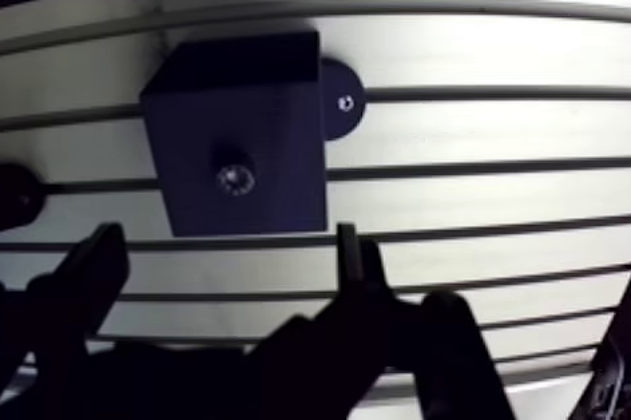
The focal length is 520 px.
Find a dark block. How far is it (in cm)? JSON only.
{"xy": [229, 98], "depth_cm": 20.0}
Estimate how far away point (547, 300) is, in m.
0.37
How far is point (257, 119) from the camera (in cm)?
20.6
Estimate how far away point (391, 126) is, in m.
0.29
